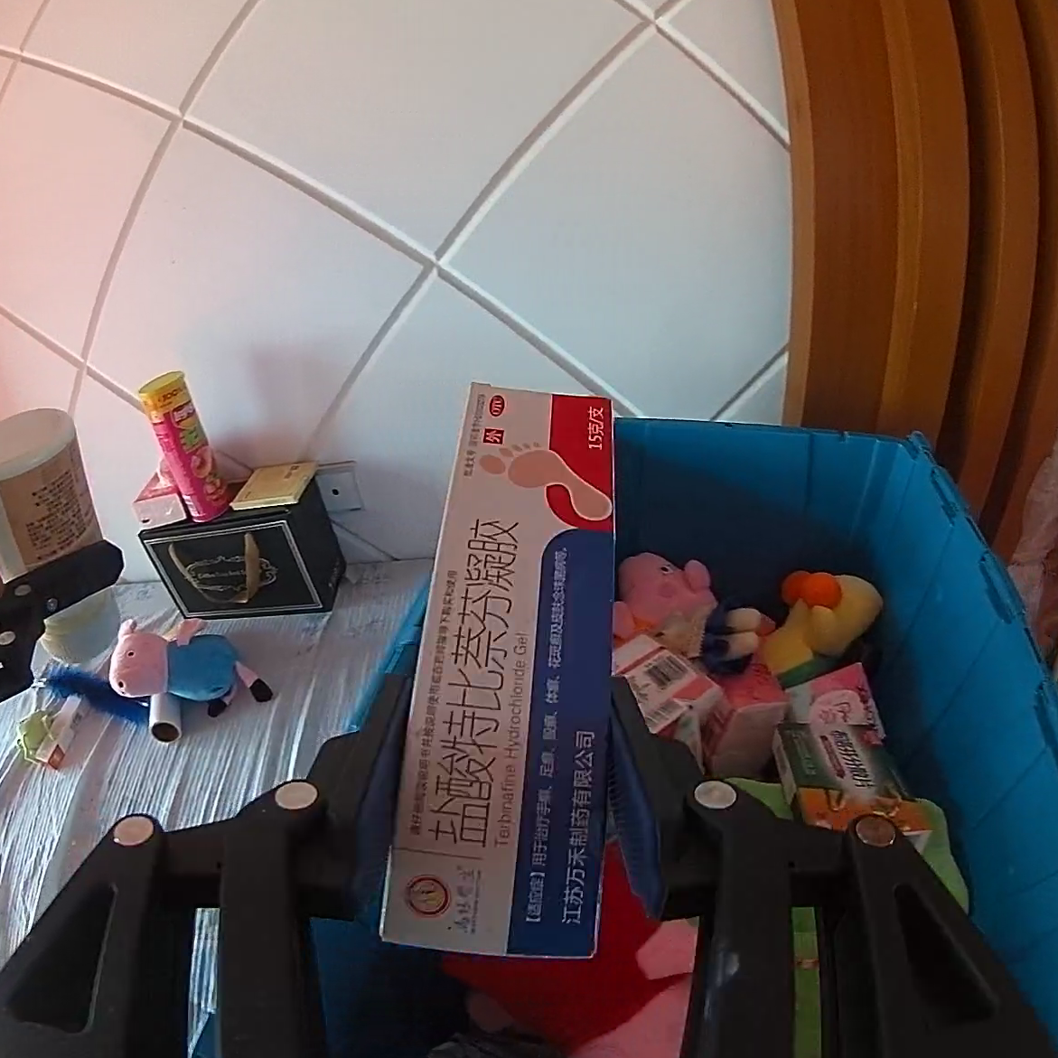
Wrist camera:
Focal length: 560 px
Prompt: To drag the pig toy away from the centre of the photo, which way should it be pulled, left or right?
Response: Left

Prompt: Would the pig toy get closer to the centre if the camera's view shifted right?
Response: No

